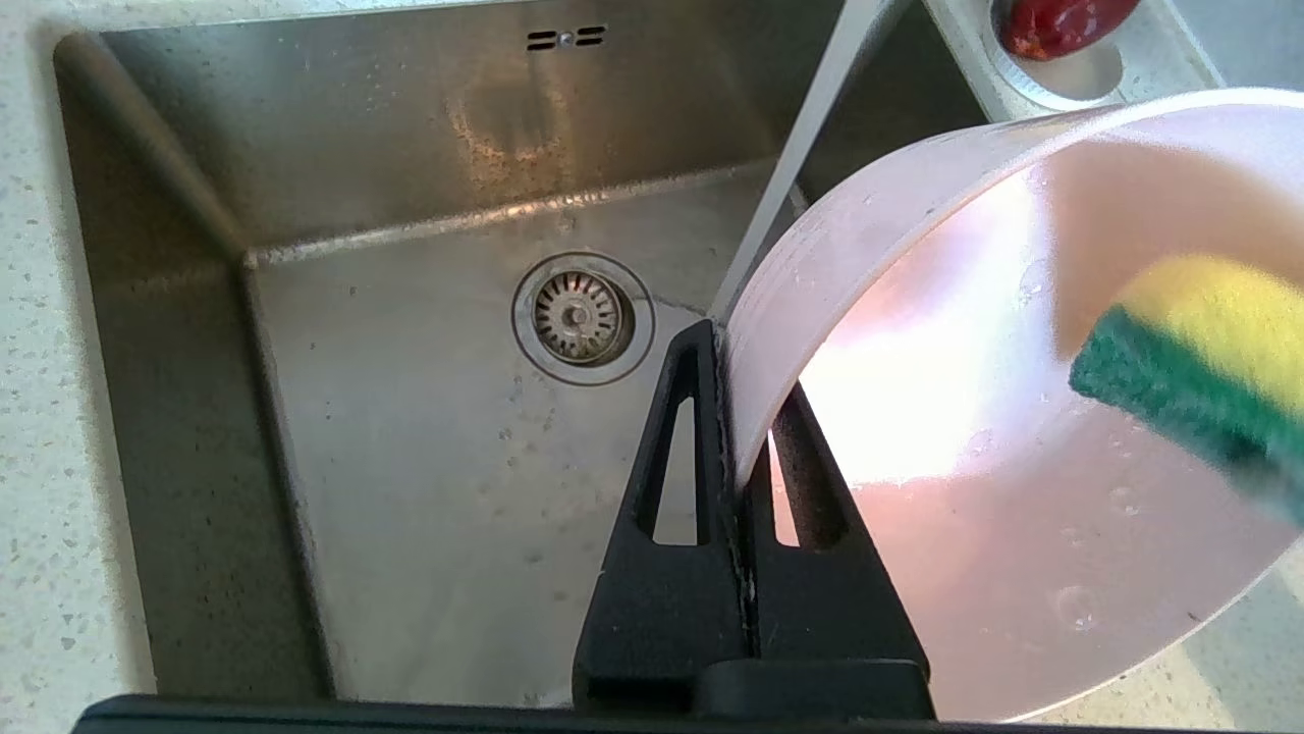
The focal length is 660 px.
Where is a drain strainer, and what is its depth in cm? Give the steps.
Pixel: (582, 304)
Edges: (512, 319), (653, 319)
Apparent size = 653 - 512 = 141 px
Physical size ≈ 11.5 cm
Depth = focal length × physical size / apparent size = 660 × 11.5 / 141 = 53.8 cm
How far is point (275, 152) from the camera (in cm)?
40.9
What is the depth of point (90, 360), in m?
0.248
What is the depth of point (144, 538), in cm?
25.0
